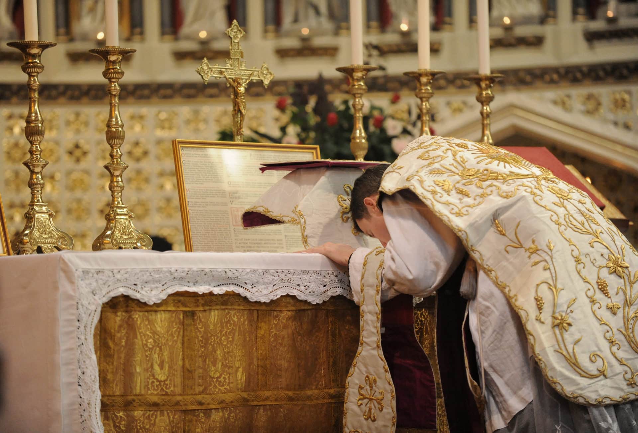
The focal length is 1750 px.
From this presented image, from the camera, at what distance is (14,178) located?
42.7ft

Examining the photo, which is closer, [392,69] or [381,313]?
[381,313]

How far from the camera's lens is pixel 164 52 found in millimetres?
13352

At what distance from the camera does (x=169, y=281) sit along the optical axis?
17.0ft

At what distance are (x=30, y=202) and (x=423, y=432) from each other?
5.35ft

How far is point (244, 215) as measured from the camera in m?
6.19

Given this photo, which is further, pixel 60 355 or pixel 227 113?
pixel 227 113

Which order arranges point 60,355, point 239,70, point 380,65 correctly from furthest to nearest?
point 380,65 → point 239,70 → point 60,355

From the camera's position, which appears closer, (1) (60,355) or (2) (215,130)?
(1) (60,355)

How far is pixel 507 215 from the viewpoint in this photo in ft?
17.2

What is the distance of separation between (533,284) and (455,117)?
28.1 feet

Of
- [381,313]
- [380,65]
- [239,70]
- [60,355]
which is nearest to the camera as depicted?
[60,355]

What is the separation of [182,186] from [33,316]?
1510 millimetres

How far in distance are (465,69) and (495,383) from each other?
850cm

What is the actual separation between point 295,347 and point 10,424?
1.09m

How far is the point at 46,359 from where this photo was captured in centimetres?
478

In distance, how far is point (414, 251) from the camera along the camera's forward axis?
17.3ft

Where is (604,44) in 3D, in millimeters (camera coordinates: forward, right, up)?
(13289, 2163, 1300)

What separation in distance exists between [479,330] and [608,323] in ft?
1.39

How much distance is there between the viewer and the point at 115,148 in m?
6.23

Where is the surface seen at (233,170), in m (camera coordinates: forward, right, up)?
(6.60, -0.32, 0.17)

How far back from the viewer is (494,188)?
5.40 meters

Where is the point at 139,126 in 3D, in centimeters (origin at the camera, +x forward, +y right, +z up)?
(1341, -137, 68)
